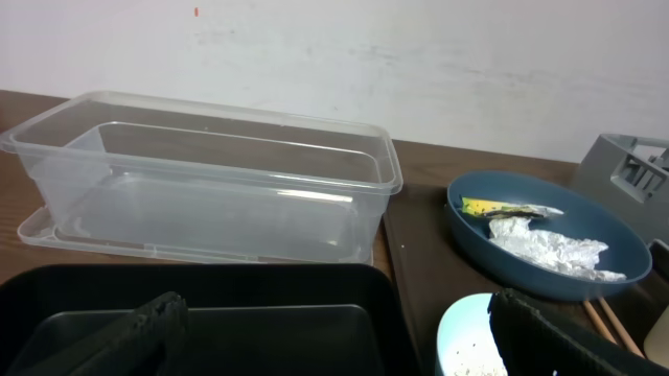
the black tray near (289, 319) lateral offset from the jaws - left by 3.8 cm
gripper advance to level with the black tray - 12.7 cm
gripper line to the black tray, vertical (wrist cam) - down by 14.2 cm
